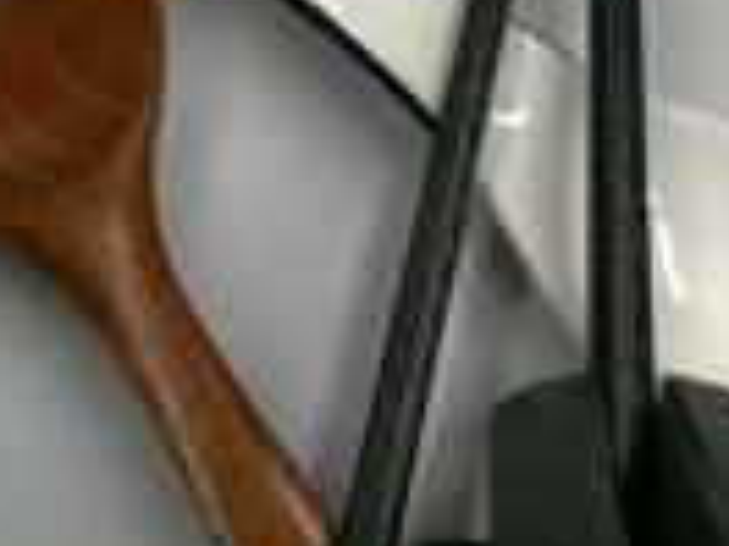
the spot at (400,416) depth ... 9.5 cm
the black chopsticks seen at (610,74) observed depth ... 12.4 cm
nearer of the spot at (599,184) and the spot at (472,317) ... the spot at (599,184)
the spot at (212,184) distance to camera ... 14.1 cm
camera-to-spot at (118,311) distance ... 11.8 cm
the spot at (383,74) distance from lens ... 13.3 cm
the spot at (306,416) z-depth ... 12.6 cm
